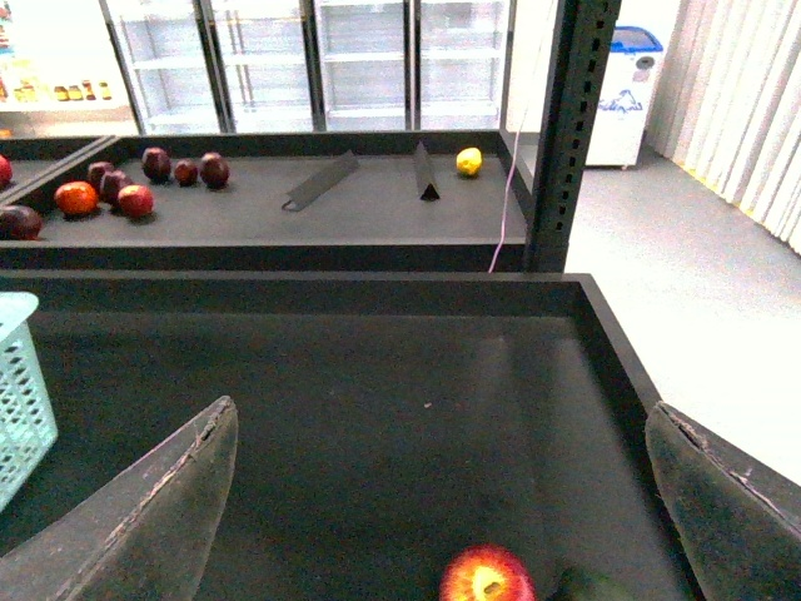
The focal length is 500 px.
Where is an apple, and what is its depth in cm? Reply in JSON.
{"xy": [484, 572], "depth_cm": 40.7}
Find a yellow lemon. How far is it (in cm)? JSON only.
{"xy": [468, 162], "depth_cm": 132.5}
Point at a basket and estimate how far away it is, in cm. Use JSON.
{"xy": [29, 432], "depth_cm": 50.9}
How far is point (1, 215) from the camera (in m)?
1.010
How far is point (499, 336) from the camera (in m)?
0.772
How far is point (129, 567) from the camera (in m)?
0.066
